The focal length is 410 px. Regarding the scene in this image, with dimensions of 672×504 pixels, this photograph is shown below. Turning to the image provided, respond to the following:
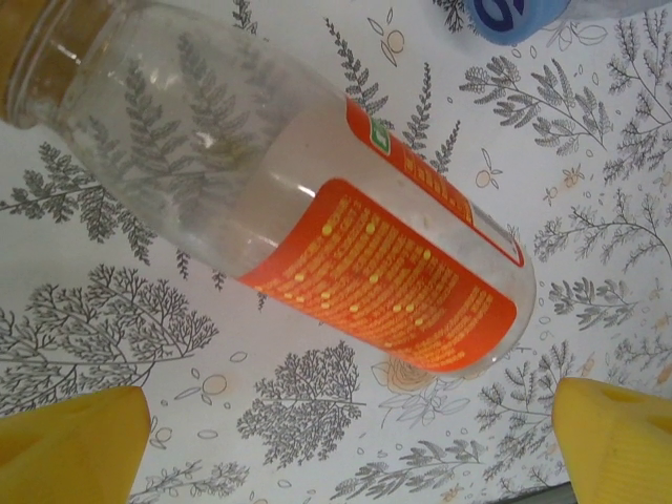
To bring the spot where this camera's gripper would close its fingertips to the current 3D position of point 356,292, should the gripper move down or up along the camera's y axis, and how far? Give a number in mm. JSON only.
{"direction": "up", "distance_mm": 25}

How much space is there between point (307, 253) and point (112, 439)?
55 millimetres

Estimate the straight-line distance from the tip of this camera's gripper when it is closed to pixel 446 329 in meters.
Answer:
0.037

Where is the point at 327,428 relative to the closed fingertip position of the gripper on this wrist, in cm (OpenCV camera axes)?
(-0.8, 4.7, 9.5)

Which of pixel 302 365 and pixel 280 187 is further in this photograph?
pixel 302 365

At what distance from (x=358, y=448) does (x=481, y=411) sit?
3.31 inches

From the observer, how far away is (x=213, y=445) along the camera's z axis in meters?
0.163

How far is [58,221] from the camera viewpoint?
11.6 cm

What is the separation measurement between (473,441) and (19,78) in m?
0.266

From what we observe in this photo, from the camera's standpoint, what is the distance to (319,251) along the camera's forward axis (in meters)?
0.092

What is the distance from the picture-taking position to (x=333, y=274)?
0.315 feet

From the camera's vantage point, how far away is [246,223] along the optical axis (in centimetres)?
8.6

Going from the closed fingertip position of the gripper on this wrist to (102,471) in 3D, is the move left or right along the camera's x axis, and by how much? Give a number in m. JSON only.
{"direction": "left", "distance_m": 0.048}

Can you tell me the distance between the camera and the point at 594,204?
23.1 centimetres

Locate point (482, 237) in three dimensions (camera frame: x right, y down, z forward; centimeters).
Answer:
(3.9, -0.4, 11.2)

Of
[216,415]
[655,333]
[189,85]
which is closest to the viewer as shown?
[189,85]

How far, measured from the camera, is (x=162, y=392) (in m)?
0.147

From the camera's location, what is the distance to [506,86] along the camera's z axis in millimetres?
176

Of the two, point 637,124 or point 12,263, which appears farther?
point 637,124

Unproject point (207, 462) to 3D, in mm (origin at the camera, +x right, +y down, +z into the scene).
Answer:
(-54, 85, 165)

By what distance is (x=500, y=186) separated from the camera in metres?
0.192

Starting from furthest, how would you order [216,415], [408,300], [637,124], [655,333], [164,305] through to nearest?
[655,333], [637,124], [216,415], [164,305], [408,300]

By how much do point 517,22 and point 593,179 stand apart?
13.1cm

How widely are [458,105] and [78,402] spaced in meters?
0.161

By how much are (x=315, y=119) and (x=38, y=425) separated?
0.258 feet

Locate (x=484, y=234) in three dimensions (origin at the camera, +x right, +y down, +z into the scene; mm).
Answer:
(40, -5, 113)

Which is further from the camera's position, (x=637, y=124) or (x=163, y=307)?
(x=637, y=124)
